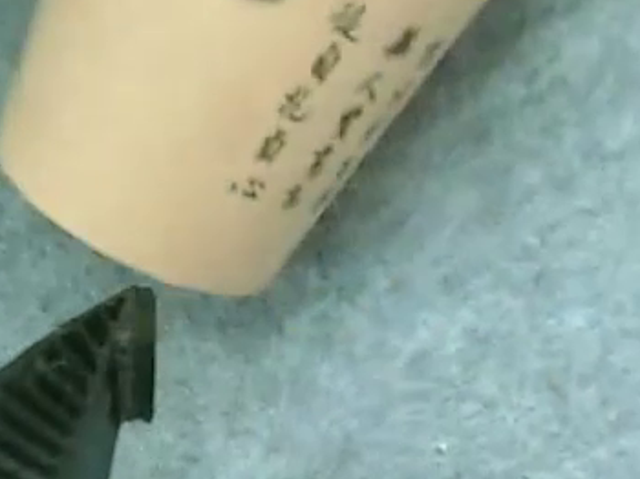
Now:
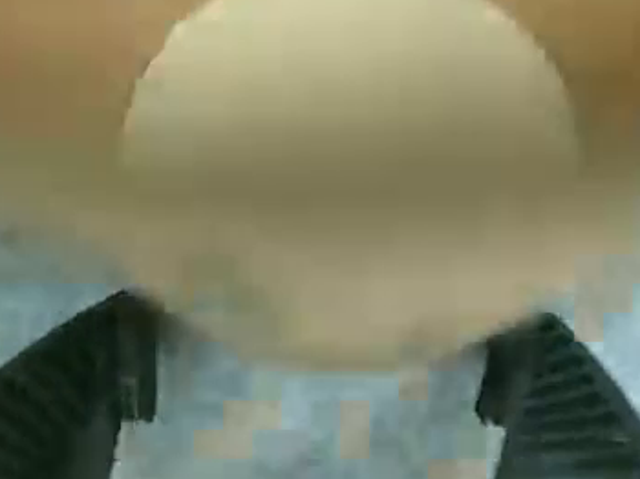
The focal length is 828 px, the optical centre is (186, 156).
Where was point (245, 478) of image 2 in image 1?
[175, 467]
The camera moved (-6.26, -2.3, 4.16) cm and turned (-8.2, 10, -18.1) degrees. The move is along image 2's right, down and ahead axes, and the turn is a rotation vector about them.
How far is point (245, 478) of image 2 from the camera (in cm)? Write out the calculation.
Match in image 1: (175, 467)
Lens distortion: small
Without the rotation = (175, 467) rotated by (8.2, -10, 18.1) degrees = (-43, 305)
Shift in x = -43 - 245 = -288 px
Pixels from centre = -43 - 186 = -229 px
Depth = (focal length * move right - pixels from centre * move ahead) / shift = (828 * (-6.26) - (-229) * 4.16) / (-288) = (-5183.28 - (-952.64)) / (-288) = -4230.64 / (-288) = 14.7 cm
